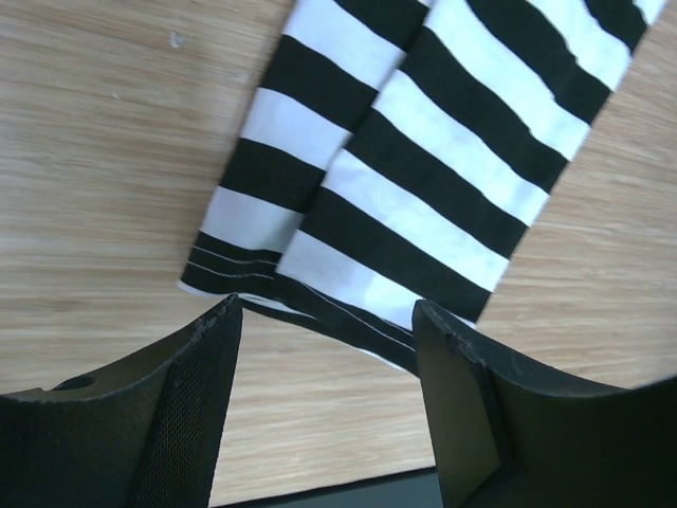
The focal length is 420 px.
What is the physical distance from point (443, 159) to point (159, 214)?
0.125m

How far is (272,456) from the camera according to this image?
0.702 ft

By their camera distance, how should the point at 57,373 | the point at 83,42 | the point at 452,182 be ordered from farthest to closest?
the point at 452,182, the point at 57,373, the point at 83,42

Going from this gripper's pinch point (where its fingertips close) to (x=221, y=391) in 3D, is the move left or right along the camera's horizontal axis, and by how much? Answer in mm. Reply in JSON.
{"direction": "left", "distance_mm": 31}

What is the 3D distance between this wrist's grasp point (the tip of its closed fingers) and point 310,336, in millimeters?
54

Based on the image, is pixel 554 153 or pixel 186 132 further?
pixel 554 153

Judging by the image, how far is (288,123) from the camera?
0.161 meters

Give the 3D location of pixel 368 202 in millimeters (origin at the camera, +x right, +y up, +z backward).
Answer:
(13, 24, -185)

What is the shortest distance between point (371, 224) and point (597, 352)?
0.217 metres

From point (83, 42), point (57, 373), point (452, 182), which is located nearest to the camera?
point (83, 42)

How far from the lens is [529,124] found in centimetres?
20.2

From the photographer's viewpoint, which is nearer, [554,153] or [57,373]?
[57,373]

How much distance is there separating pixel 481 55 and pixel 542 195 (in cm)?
8.1

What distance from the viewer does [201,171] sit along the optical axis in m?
0.156

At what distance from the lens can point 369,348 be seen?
0.692ft

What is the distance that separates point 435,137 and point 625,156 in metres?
0.136

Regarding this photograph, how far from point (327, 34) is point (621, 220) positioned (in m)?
0.217

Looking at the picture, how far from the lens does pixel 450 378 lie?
10.3cm

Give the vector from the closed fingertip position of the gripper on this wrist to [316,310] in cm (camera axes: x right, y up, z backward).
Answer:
(-0.7, -0.7, -4.2)

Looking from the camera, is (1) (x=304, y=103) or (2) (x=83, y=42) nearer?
(2) (x=83, y=42)

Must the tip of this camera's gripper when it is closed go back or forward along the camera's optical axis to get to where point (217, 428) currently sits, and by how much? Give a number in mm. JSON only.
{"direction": "back", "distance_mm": 35}

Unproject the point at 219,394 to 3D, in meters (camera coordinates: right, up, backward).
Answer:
(-0.034, -0.039, -0.116)

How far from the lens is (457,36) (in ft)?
0.570

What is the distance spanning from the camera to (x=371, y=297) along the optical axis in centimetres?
20.0

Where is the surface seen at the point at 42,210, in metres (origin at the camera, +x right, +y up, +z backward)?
(-0.102, 0.016, -0.141)

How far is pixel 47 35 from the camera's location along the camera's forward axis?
126 millimetres

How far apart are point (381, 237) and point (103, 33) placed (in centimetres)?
12.9
